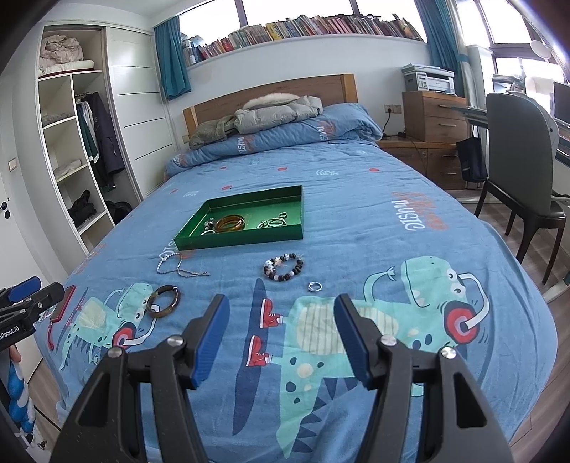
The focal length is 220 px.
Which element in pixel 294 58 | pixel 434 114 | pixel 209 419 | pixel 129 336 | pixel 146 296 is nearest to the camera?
pixel 209 419

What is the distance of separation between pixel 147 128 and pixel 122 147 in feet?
1.187

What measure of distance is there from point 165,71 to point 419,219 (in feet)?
7.704

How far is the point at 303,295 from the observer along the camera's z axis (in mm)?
319

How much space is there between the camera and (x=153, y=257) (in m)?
0.494

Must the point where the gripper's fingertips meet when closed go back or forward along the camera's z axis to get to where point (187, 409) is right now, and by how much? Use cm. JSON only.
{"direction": "back", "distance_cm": 8.6}

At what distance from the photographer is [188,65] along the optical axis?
4.759ft

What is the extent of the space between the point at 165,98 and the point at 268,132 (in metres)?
1.316

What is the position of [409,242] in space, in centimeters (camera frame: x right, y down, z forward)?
(23.8, 0.4, 35.9)

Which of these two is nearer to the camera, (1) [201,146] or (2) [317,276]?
(2) [317,276]

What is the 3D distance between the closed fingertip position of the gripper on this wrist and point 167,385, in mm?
89

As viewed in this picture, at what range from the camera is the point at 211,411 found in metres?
0.192

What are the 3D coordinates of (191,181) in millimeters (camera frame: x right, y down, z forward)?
(-497, -316, 1093)

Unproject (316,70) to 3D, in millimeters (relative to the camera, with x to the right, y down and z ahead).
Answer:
(295, -1454, 1454)

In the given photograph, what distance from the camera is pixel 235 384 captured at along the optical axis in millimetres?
219

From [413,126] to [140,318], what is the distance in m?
2.131

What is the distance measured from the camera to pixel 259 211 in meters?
0.586

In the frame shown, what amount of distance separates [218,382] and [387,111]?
2177 mm

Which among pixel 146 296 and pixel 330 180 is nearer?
pixel 146 296

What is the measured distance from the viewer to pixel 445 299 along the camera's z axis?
0.792ft

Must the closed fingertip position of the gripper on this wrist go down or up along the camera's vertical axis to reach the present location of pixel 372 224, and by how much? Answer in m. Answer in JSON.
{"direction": "up", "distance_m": 0.068}

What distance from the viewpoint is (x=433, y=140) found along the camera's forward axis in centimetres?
131.1

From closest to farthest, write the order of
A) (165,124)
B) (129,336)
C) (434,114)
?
(129,336)
(434,114)
(165,124)

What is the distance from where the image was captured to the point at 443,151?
132.5 cm

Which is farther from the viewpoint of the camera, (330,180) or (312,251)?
(330,180)

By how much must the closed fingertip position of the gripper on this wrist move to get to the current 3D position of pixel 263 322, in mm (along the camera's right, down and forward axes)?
(-28, 81, 163)

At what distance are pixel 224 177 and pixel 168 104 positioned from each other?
153.6 cm
